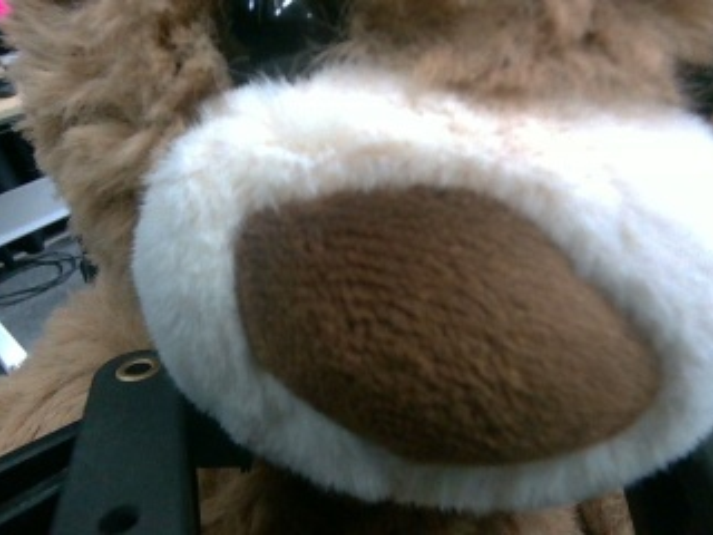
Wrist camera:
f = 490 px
Depth of the white muzzle at (x=453, y=277) from the viewer? 0.05 metres
Kindly provide the distance between the white muzzle at (x=453, y=277) and the spot at (x=18, y=286). 2.10 metres
Distance of the spot at (x=76, y=257) from the lens? 1.85 metres
Measure the spot at (x=18, y=273) to the spot at (x=132, y=469), straight line. 2.14 metres
Based on this photo, what's the distance between the spot at (x=395, y=371) and the spot at (x=76, y=257)? 2.11 metres
The spot at (x=18, y=273) is it farther from camera than the spot at (x=395, y=371)? (Y/N) Y
distance from camera to the spot at (x=61, y=288)? 1.71 metres
Tell me the distance from the viewpoint to the spot at (x=132, y=469). 0.06 metres
